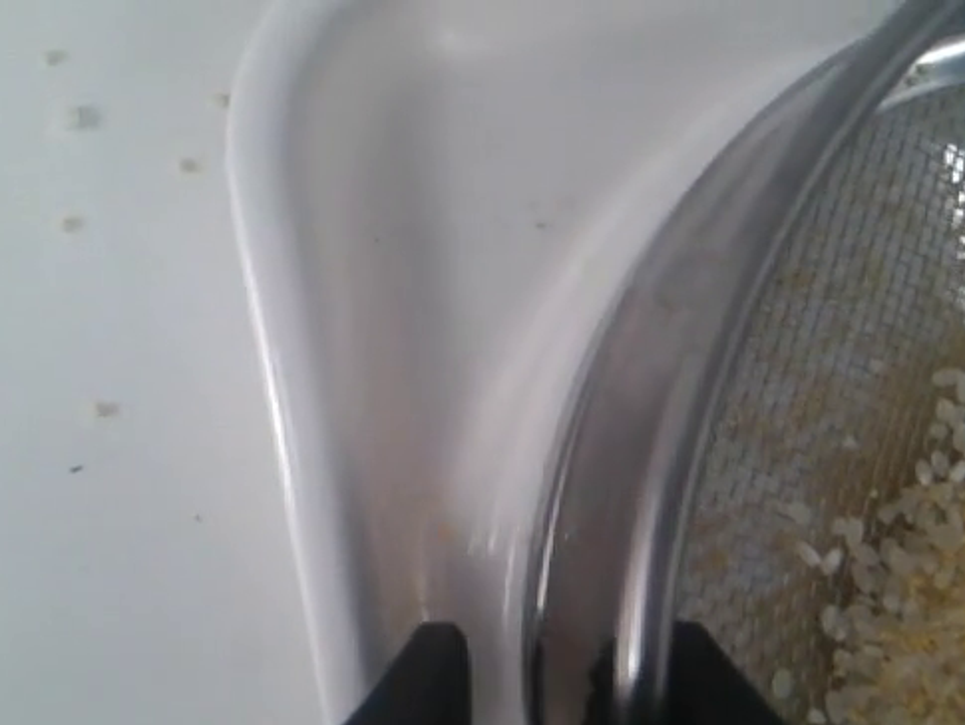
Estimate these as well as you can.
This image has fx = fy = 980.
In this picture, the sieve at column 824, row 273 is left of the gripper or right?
right
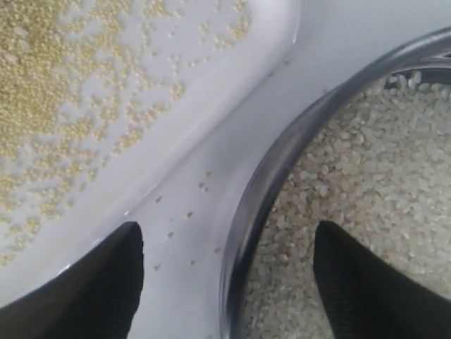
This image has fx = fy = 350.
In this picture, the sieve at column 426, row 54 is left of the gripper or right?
right
